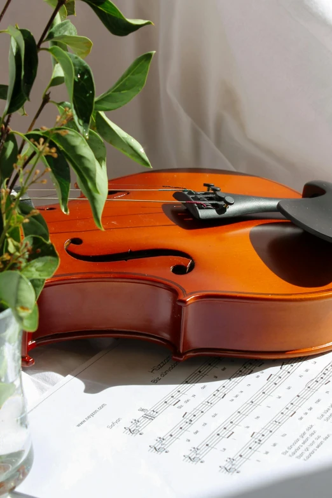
Prompt: Give me the range from the camera to the f-hole at <131, 256>.
1: 1619 mm
2: 536 mm
3: 775 mm
4: 1120 mm
Response: 2

Prompt: Point <306, 74> and the green leaf at <81, 166>: which of them is farther from the lens?
1: the green leaf at <81, 166>
2: point <306, 74>
Response: 2

Prompt: What's the camera's distance to point <67, 262>?
1: 519 mm
2: 124 mm
3: 253 mm
4: 1065 mm
Response: 1

Prompt: If I'm looking through this camera, how far away is point <187, 275>?
1: 317 mm
2: 517 mm
Response: 2

Prompt: How far do you reckon the green leaf at <81, 166> is from point <187, 275>?
1: 750 mm
2: 147 mm
3: 253 mm
4: 436 mm
Response: 2

